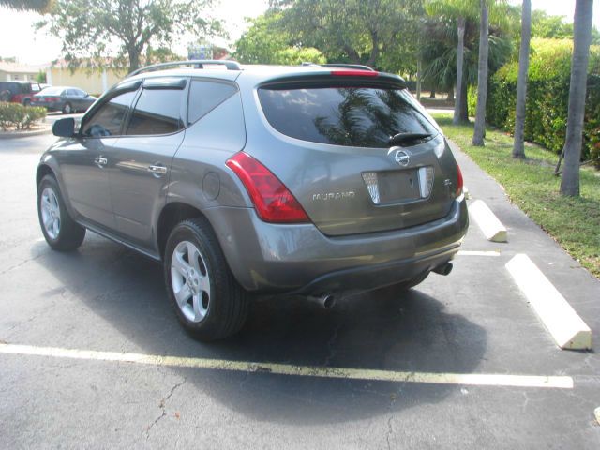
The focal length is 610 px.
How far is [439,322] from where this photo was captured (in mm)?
4414

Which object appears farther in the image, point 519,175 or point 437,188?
point 519,175

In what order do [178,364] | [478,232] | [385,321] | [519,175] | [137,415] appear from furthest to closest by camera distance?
1. [519,175]
2. [478,232]
3. [385,321]
4. [178,364]
5. [137,415]

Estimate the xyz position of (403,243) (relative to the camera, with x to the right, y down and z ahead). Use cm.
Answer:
(64, 11, 375)

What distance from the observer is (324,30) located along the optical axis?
3017 cm

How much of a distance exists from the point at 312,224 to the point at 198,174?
0.85 meters

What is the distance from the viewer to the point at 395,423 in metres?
3.10

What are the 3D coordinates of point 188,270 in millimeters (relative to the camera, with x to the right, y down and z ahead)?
(-735, 301, 4035)

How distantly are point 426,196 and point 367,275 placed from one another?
721mm

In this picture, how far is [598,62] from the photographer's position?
11.7m

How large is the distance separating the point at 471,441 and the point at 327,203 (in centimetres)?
145

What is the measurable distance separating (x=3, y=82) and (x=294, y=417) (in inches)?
1408

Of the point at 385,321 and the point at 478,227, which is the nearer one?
the point at 385,321

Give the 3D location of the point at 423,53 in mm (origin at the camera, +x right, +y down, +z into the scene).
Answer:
(5843, -8110, 28922)

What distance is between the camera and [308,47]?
34.8 metres

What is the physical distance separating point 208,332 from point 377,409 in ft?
4.09

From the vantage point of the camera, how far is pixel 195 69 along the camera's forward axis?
14.7 feet

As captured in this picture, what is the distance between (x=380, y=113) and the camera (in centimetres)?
399

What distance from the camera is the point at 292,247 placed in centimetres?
344

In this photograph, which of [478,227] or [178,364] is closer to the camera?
[178,364]

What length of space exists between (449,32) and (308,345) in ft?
86.3

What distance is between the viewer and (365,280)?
364 cm

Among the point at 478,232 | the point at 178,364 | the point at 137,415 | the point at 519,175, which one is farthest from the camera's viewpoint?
the point at 519,175
